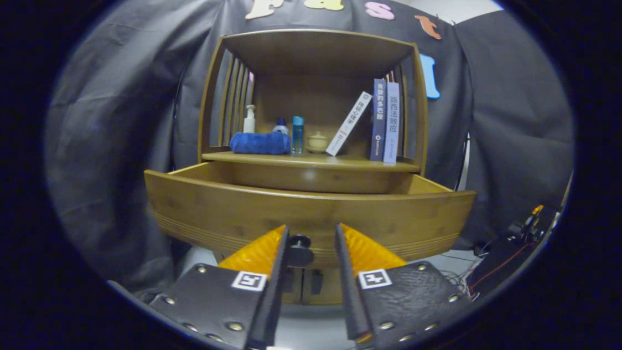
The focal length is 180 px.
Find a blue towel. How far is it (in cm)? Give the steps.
Location: (249, 143)
Opposite edges: (229, 142), (290, 142)
Span in the image = 290 - 229 = 61 px
Physical span ~ 17.9 cm
Distance from the camera = focal length * physical span / span in the image = 180 * 17.9 / 61 = 52.8 cm
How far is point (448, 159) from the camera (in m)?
0.918
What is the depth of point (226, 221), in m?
0.183
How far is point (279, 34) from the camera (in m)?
0.389
